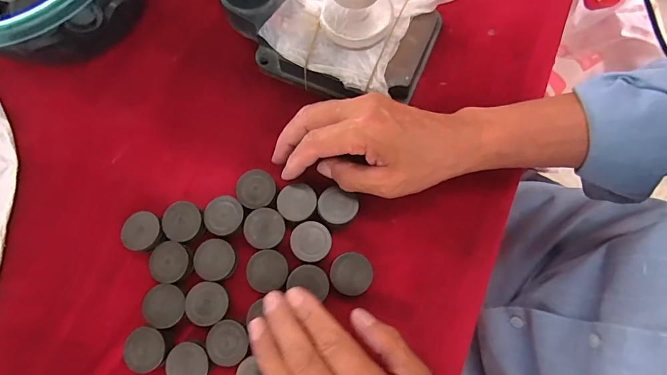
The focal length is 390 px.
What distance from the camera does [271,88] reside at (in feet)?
1.176

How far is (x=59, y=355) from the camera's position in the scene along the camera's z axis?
1.017 ft

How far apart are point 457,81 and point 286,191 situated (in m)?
0.186

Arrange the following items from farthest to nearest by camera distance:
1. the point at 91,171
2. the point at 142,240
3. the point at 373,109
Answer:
1. the point at 91,171
2. the point at 142,240
3. the point at 373,109

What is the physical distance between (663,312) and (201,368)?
1.055 ft

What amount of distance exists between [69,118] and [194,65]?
124 millimetres

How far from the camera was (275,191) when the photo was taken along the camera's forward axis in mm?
322

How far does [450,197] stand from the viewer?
0.318 metres

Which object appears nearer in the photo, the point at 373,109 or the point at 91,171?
the point at 373,109

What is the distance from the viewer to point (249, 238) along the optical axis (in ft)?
1.012

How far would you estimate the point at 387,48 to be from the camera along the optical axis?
0.326m

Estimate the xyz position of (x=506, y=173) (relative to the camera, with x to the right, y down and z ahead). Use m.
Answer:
(0.139, -0.012, 0.311)

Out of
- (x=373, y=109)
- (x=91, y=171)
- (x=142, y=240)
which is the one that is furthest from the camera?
(x=91, y=171)

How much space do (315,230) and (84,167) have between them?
0.220 metres

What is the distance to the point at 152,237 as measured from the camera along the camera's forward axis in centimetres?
31.8

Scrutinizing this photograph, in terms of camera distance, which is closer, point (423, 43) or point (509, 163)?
point (509, 163)

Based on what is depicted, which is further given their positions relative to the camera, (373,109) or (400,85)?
(400,85)

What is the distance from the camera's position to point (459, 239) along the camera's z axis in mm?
312

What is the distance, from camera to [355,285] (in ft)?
0.981

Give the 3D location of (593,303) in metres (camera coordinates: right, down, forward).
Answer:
(0.219, 0.098, 0.326)

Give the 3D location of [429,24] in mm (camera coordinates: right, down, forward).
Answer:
(83, -141, 335)

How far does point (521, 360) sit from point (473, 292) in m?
0.115

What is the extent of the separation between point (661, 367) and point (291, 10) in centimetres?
36.3
